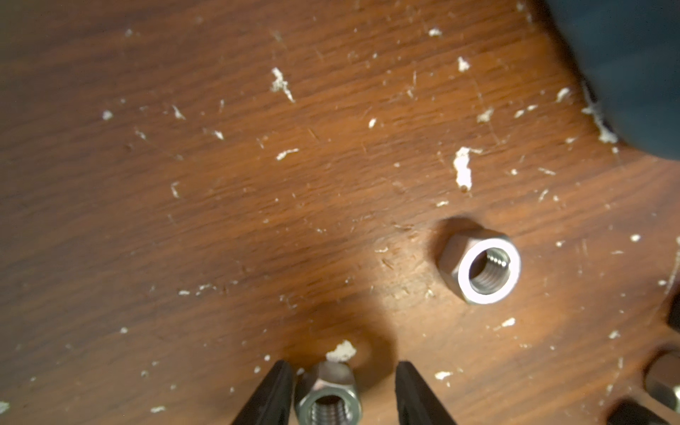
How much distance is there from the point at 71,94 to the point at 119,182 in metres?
0.025

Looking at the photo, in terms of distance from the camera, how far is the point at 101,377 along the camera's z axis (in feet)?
0.279

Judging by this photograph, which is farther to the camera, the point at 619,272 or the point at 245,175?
the point at 619,272

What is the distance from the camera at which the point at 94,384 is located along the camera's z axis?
0.279 feet

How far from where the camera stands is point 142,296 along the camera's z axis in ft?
0.268

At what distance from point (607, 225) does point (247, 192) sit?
14.6cm

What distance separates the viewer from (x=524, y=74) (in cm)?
8.4

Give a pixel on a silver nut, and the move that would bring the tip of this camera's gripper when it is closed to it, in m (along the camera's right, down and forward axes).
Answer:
[329,399], offset (-0.005, 0.014, 0.002)

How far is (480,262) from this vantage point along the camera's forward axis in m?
0.094

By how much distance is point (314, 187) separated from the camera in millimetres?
82

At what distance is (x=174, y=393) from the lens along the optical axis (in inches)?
3.52

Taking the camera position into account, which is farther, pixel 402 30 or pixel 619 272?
pixel 619 272

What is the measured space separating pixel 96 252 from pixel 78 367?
0.041 meters

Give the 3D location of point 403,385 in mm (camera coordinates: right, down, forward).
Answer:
(21, 48, 80)

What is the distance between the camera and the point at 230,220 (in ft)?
0.265

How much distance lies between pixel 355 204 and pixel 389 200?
1.3 cm

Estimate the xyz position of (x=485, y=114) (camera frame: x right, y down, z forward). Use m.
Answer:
(0.052, -0.039, 0.085)
